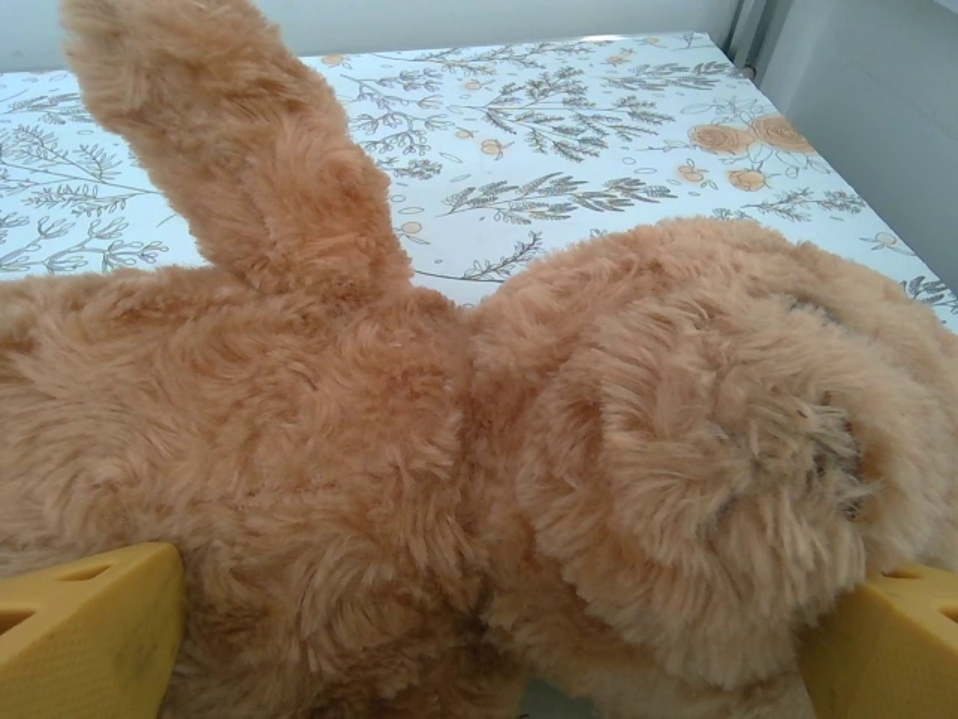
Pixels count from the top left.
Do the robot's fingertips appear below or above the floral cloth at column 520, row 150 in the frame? Below.
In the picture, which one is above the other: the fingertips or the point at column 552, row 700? The fingertips.
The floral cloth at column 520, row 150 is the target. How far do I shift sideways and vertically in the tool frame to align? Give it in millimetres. 20 millimetres to the right / 34 millimetres up.
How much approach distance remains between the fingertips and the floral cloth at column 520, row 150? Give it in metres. About 0.250 metres.
